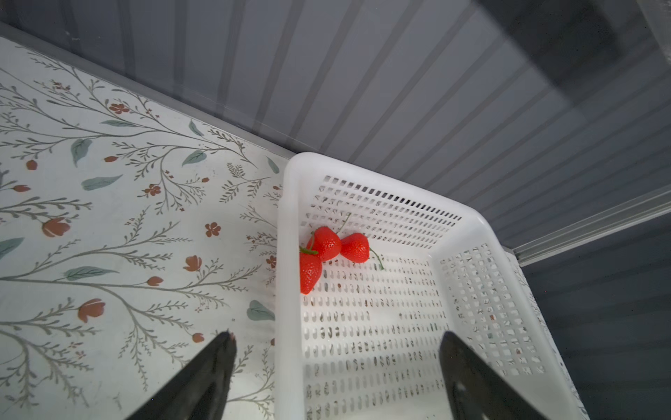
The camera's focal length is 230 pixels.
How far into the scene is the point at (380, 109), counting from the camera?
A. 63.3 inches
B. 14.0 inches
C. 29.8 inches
B
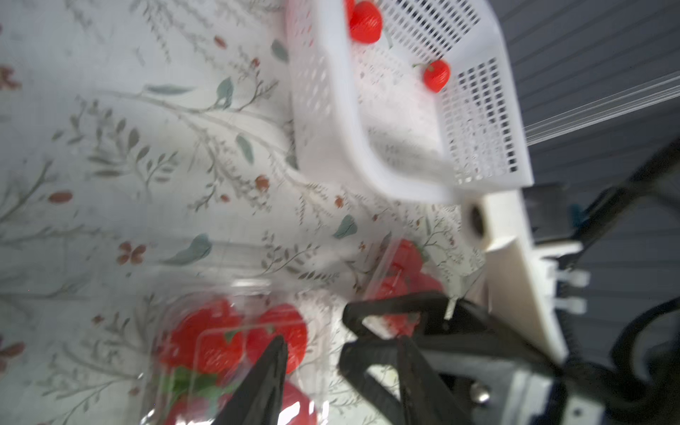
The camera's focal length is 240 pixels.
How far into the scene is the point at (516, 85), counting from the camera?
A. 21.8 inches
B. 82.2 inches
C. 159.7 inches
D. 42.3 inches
A
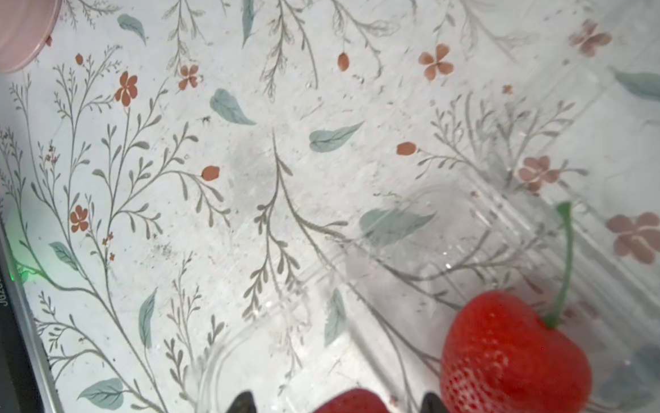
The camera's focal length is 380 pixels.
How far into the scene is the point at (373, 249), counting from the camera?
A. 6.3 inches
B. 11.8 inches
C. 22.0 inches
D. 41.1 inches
A
